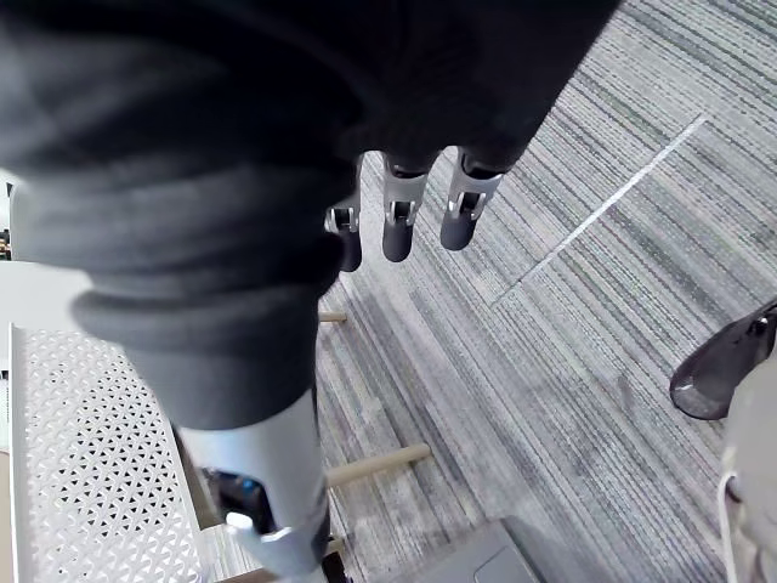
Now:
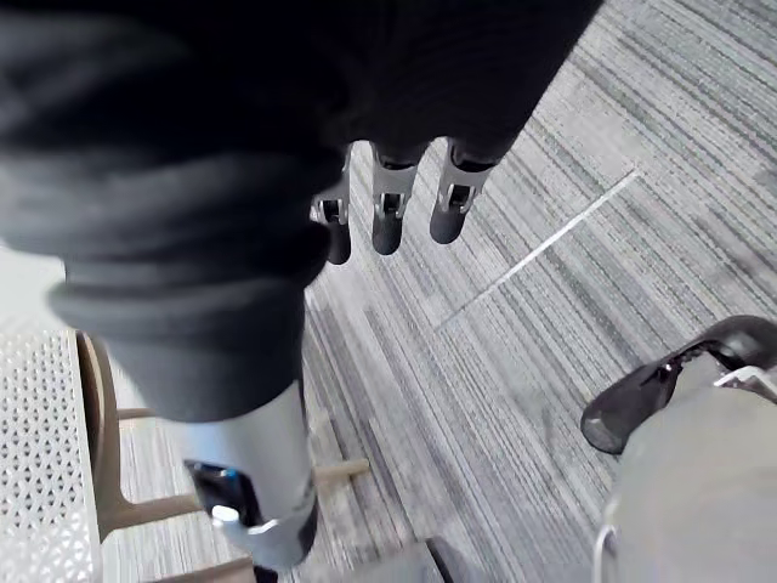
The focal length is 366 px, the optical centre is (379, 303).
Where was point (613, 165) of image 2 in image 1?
[677, 112]
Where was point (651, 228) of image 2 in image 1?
[726, 174]
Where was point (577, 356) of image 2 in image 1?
[654, 317]
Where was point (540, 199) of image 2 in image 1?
[598, 157]
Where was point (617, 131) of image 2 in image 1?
[678, 76]
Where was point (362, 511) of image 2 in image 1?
[426, 497]
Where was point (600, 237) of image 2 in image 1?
[669, 189]
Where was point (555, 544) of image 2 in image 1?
[644, 512]
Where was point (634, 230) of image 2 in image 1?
[707, 177]
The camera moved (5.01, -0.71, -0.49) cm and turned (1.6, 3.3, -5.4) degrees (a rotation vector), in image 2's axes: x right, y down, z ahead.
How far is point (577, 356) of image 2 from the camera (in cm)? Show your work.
Match in image 1: (654, 317)
Lens distortion: small
With the camera's turn undone = (654, 317) rotated by (-1.6, -3.3, 5.4) degrees = (620, 350)
Shift in x = 620 - 577 = 43 px
Pixels from centre = 620 - 379 = 241 px
Depth = (focal length * move right - pixels from centre * move ahead) / shift = (366 * 5.01 - 241 * (-0.49)) / 43 = (1833.66 - (-118.09)) / 43 = 1951.75 / 43 = 45.4 cm
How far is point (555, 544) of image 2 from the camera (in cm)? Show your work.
Match in image 1: (644, 512)
Lens distortion: small
With the camera's turn undone = (644, 512) rotated by (-1.6, -3.3, 5.4) degrees = (597, 540)
Shift in x = 597 - 555 = 42 px
Pixels from centre = 597 - 379 = 218 px
Depth = (focal length * move right - pixels from centre * move ahead) / shift = (366 * 5.01 - 218 * (-0.49)) / 42 = (1833.66 - (-106.82)) / 42 = 1940.48 / 42 = 46.2 cm
